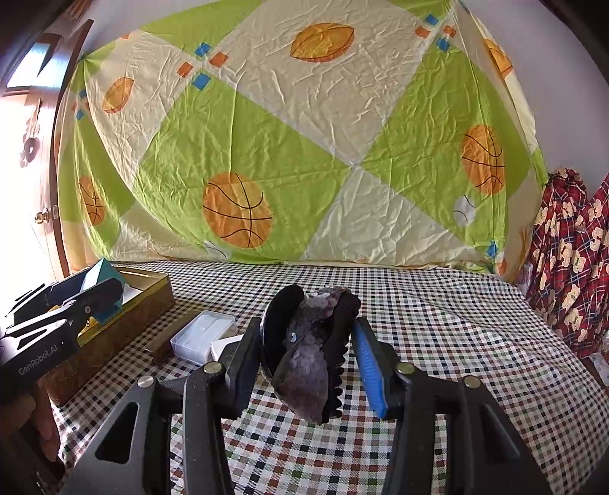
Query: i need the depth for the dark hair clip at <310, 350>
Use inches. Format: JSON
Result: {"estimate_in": 3.9}
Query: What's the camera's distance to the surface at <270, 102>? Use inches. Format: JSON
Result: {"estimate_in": 14.7}
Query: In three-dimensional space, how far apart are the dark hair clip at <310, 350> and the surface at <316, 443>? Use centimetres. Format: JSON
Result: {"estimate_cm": 11.0}
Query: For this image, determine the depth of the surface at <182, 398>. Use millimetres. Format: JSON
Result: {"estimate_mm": 63}
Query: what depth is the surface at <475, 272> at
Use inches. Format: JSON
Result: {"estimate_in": 16.6}
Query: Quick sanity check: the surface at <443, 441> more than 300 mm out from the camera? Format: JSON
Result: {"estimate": false}
